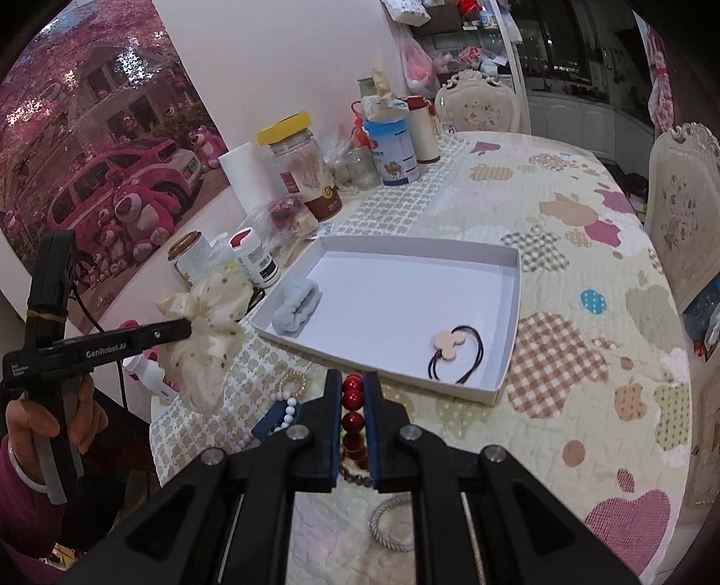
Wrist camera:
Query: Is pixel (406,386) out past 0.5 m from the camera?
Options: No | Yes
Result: No
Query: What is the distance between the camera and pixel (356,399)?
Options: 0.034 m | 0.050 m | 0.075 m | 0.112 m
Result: 0.112 m
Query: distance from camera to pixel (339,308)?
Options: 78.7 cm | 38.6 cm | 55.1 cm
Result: 38.6 cm
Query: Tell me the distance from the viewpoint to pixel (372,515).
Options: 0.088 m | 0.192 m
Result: 0.192 m
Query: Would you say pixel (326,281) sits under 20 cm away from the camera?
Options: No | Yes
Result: No
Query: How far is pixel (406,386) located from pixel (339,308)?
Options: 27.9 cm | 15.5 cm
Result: 15.5 cm
